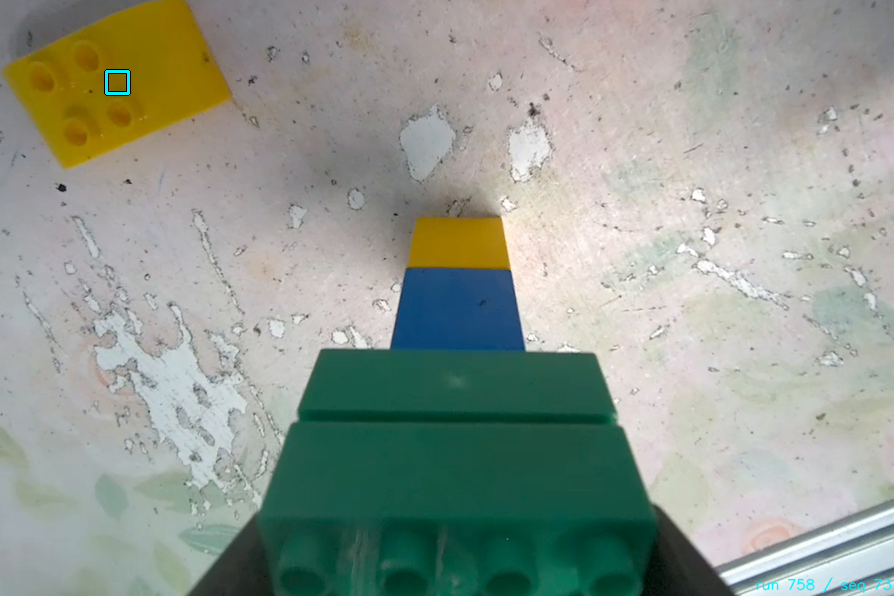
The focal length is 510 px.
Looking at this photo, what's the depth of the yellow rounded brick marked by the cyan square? 151 millimetres.
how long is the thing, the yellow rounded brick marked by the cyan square 57 millimetres.
